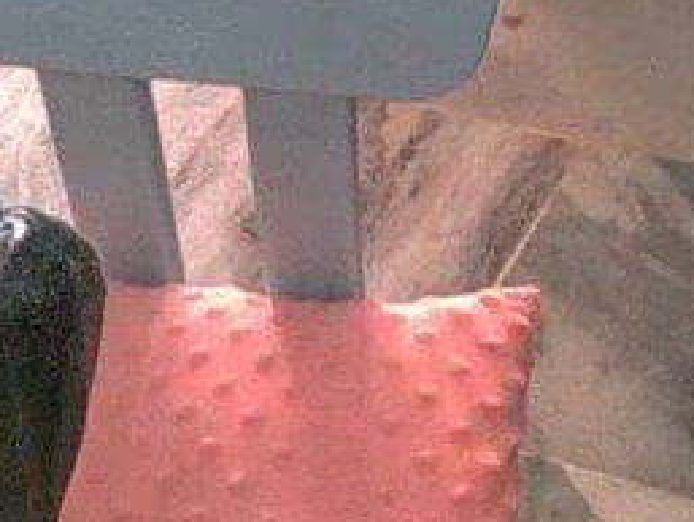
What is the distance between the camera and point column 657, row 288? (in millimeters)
857 mm from the camera.
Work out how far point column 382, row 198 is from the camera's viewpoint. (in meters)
The depth is 0.915 m.
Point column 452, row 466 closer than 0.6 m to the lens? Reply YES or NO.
YES
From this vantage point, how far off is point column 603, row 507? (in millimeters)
About 778 mm.
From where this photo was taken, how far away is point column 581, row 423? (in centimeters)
80.9 cm from the camera.
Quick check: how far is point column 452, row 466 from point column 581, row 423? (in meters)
I get 0.425 m.
